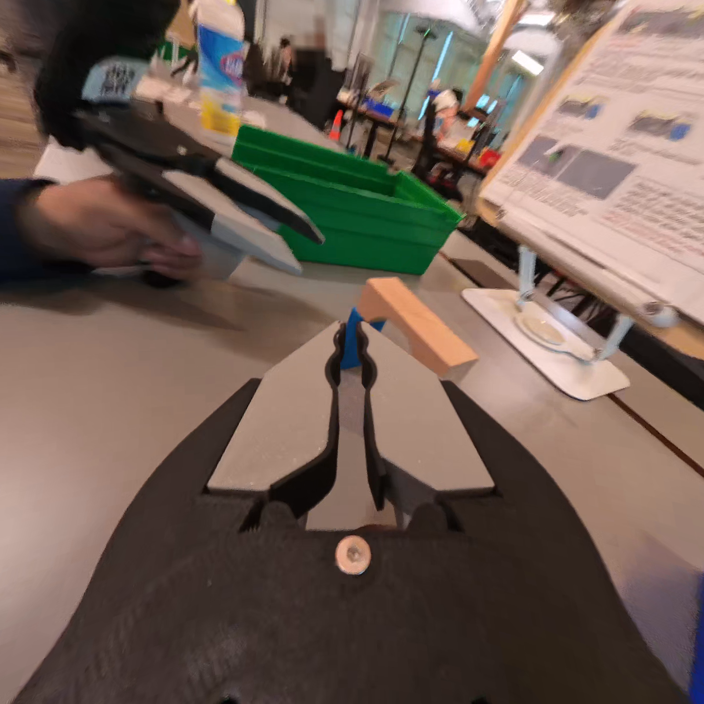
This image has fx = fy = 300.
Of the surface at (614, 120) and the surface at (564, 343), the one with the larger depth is the surface at (564, 343).
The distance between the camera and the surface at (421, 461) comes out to 7.0 centimeters.
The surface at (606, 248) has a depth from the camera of 29.3 centimeters.
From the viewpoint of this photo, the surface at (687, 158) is 26.1 centimeters away.
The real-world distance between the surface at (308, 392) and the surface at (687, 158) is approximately 39.9 centimeters.
